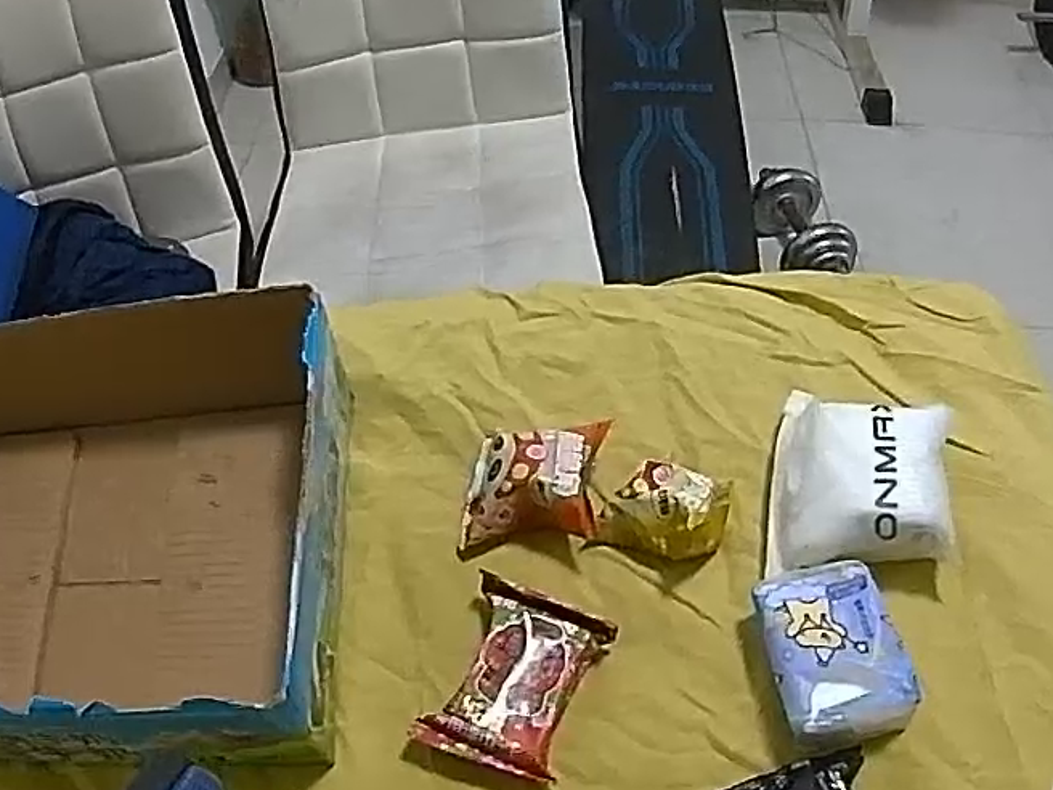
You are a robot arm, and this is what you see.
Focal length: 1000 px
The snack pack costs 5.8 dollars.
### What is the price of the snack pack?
The snack pack costs 5.8 dollars.

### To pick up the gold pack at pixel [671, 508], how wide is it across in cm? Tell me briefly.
Probably around 7.2 centimetres.

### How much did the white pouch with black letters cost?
Can't tell from the photo.

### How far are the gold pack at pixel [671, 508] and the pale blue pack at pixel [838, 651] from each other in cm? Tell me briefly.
Roughly 12.6 centimetres in a straight line.

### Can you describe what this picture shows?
Several small packets and an open cardboard box sit on a yellow cloth, with pale padded chairs, a black and blue board or bench and a dumbbell behind.

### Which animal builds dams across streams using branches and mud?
Beavers build dams out of branches and mud.

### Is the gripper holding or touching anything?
No, it doesn't appear to be holding or touching anything.

